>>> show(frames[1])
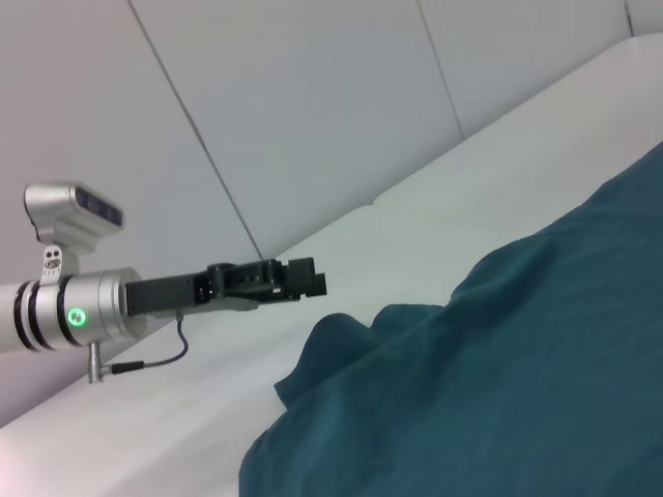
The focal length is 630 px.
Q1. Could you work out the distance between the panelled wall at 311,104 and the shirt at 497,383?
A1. 0.555m

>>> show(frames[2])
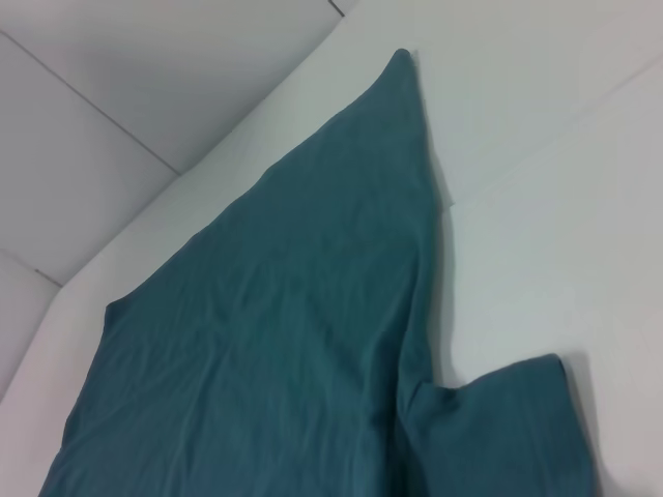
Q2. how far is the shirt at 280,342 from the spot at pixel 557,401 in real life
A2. 0.249m

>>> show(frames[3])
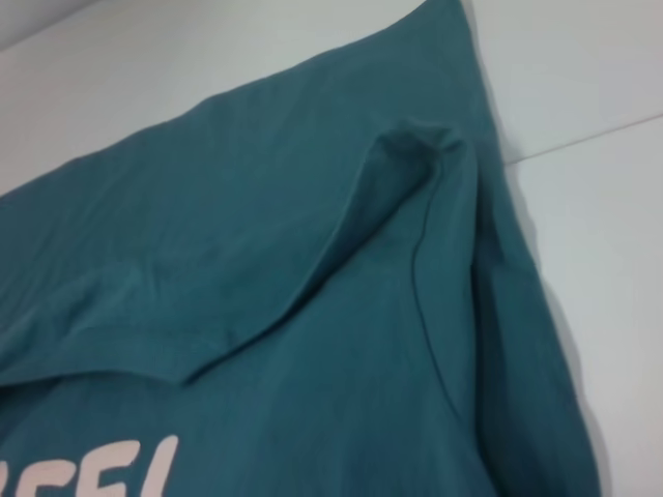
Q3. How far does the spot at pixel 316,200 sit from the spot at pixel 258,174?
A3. 0.065m

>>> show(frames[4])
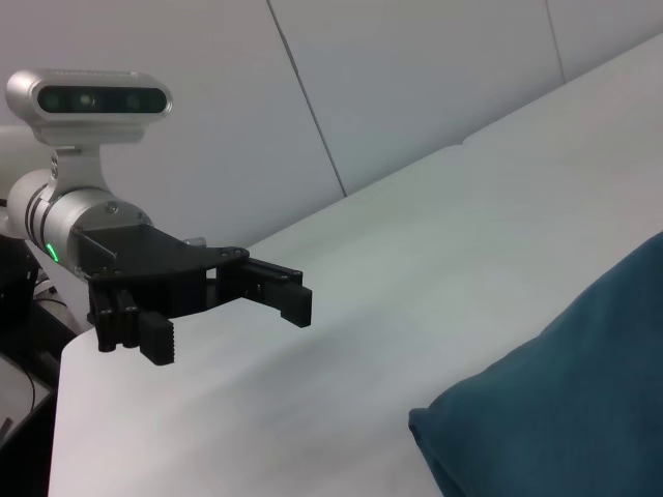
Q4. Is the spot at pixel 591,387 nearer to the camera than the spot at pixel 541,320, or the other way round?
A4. The spot at pixel 591,387

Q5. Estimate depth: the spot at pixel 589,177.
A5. 0.637m

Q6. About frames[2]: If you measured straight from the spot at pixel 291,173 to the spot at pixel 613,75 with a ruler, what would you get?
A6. 0.362m

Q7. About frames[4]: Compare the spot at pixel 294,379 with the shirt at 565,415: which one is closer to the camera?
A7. The shirt at 565,415

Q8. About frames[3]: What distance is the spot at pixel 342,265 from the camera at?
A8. 0.322m

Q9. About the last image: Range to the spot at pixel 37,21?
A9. 0.711m

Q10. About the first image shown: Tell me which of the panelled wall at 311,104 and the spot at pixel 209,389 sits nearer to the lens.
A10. The spot at pixel 209,389

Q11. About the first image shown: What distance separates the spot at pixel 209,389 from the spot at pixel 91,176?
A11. 0.327m

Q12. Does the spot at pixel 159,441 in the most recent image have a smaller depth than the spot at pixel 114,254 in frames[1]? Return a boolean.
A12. True

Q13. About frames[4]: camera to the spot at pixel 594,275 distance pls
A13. 0.483m

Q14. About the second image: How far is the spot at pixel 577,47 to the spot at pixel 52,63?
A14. 0.803m

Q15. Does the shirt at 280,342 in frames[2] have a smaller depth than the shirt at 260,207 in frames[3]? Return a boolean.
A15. False

